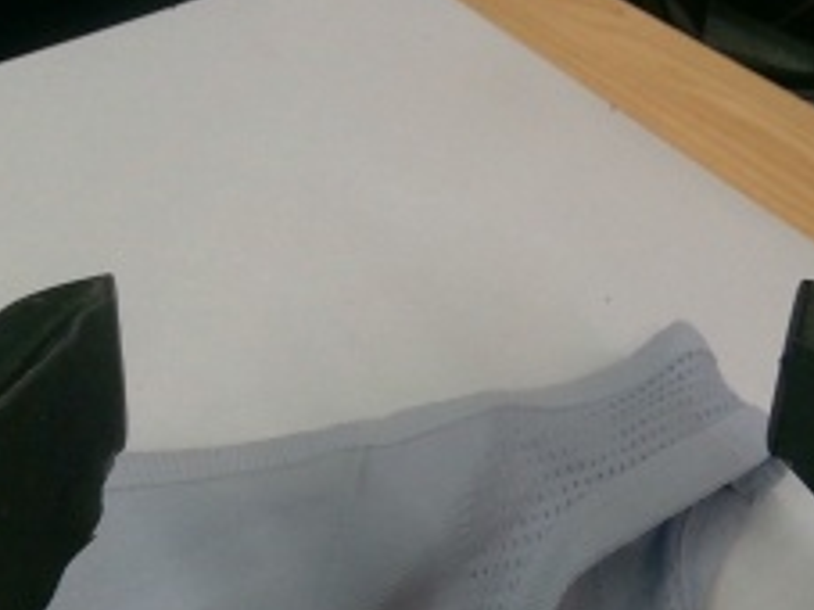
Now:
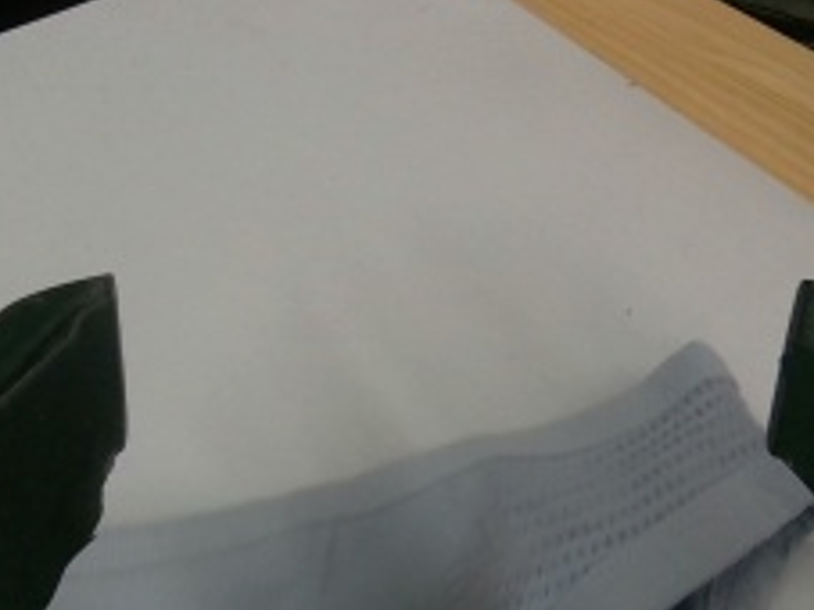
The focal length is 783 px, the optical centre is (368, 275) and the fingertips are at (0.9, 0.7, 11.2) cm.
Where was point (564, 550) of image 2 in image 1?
[562, 481]
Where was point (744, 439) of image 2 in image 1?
[719, 401]
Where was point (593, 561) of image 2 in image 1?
[586, 490]
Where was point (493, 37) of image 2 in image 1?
[489, 65]
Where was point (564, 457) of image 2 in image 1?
[564, 410]
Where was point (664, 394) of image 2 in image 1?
[652, 363]
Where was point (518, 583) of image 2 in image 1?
[521, 505]
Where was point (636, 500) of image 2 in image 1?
[624, 444]
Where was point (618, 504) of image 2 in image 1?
[609, 446]
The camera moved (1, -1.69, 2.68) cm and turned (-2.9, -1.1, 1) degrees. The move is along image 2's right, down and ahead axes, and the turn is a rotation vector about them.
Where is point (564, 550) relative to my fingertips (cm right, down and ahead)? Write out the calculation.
Same point in image 1: (562, 481)
Lens distortion: small
With the camera's turn undone = (562, 481) rotated by (2.9, 1.1, -1) degrees = (579, 437)
Parallax in y = 437 - 550 = -113 px
Pixels from centre = 437 - 275 = 162 px
Depth = (focal length * move down - pixels from centre * move ahead) / parallax = (783 * (-1.69) - 162 * 2.68) / (-113) = (-1323.27 - 434.16) / (-113) = -1757.43 / (-113) = 15.6 cm
Right of the camera = (x - centre x) * depth / focal length = (564 - 368) * 15.6 / 783 = 3.9 cm
Down from the camera = (y - centre y) * depth / focal length = (550 - 275) * 15.6 / 783 = 5.5 cm
Offset = (right, down, depth) - fingertips = (3.9, 5.5, 15.6) - (0.9, 0.7, 11.2) = (3.0, 4.8, 4.4) cm
Would closing now pinch that exact spot? no
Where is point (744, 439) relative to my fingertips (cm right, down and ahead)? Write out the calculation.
Same point in image 1: (719, 401)
Lens distortion: small
With the camera's turn undone = (719, 401) rotated by (2.9, 1.1, -1) degrees = (737, 355)
Parallax in y = 355 - 439 = -84 px
Pixels from centre = 355 - 275 = 80 px
Depth = (focal length * move down - pixels from centre * move ahead) / parallax = (783 * (-1.69) - 80 * 2.68) / (-84) = (-1323.27 - 214.4) / (-84) = -1537.67 / (-84) = 18.3 cm
Right of the camera = (x - centre x) * depth / focal length = (744 - 368) * 18.3 / 783 = 8.8 cm
Down from the camera = (y - centre y) * depth / focal length = (439 - 275) * 18.3 / 783 = 3.8 cm
Offset = (right, down, depth) - fingertips = (8.8, 3.8, 18.3) - (0.9, 0.7, 11.2) = (7.9, 3.1, 7.1) cm
Would closing now pinch that exact spot? no
